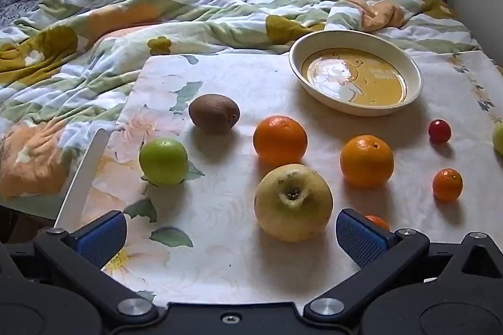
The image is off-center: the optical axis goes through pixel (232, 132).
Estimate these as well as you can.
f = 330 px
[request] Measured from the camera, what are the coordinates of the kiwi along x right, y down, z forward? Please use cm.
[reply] (-1.8, -3.0, 36.9)
